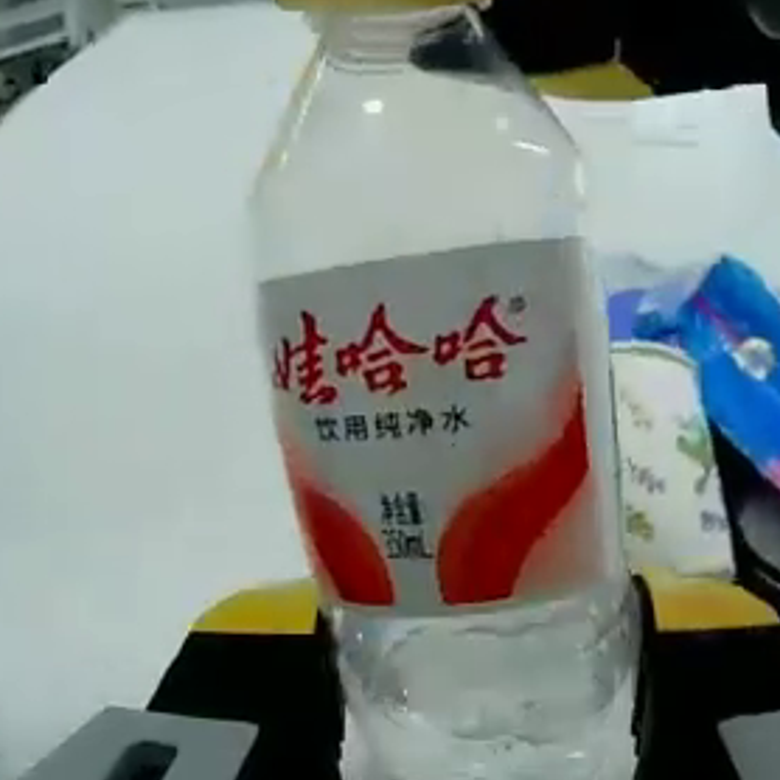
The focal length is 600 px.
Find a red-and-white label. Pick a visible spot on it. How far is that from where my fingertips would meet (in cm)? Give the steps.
Where the fingertips would meet: pixel (453, 556), depth: about 12.4 cm
Red-and-white label: pixel (427, 380), depth: about 7.6 cm
Forward = object depth - fingertip depth = 7.6 - 12.4 = -4.8 cm
Right of the fingertips: about -0.2 cm
Down from the fingertips: about -4.4 cm
Straight-line distance = sqrt(forward^2 + right^2 + down^2) = sqrt((-4.8)^2 + (-0.2)^2 + (-4.4)^2) = 6.5 cm
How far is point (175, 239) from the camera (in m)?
0.344
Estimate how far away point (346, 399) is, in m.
0.077
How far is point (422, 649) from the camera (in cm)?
7.9
